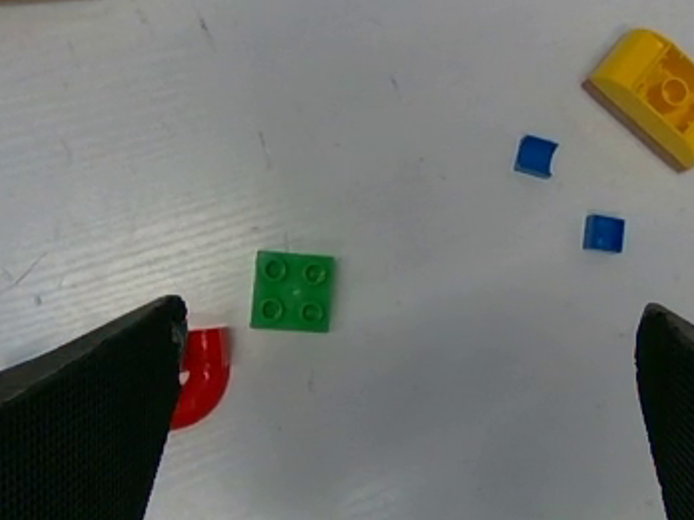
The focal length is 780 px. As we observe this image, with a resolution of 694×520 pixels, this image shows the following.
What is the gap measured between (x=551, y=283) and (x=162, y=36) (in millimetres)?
203

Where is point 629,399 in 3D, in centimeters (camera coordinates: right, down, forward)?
(13.0, 6.4, 35.0)

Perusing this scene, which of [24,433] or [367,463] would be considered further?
[367,463]

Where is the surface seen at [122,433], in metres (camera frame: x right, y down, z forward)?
(-0.034, 0.027, 0.127)

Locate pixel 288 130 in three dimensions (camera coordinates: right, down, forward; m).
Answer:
(-0.025, -0.057, 0.344)

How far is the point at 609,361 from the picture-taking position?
1.148ft

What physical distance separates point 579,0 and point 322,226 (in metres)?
0.16

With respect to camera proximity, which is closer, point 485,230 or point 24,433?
point 24,433

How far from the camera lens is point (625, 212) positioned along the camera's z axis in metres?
0.35

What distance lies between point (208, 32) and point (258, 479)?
19.2cm

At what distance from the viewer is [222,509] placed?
33.4 cm

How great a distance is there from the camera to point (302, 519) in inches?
13.24

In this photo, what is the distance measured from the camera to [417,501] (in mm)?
340

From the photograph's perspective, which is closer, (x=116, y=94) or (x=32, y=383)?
(x=32, y=383)

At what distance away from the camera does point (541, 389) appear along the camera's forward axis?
1.138 ft

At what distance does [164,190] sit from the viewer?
0.34m

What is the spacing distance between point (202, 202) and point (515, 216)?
138 mm

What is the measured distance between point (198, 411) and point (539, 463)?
0.490ft

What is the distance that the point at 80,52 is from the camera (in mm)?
339

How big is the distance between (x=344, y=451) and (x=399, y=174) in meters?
0.12

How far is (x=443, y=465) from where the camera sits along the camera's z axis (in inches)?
13.46
